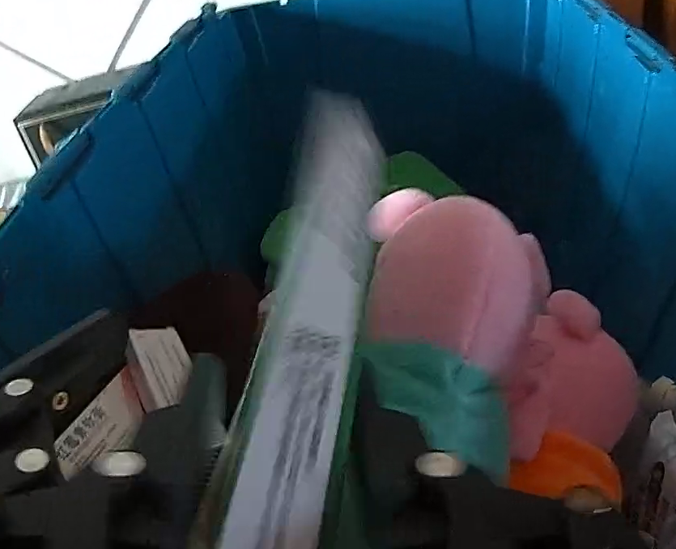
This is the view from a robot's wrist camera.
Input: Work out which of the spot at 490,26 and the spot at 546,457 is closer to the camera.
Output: the spot at 546,457
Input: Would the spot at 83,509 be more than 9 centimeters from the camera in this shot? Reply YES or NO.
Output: NO
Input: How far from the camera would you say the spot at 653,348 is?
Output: 28.2 centimeters
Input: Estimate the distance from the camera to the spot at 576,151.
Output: 43.3 centimeters
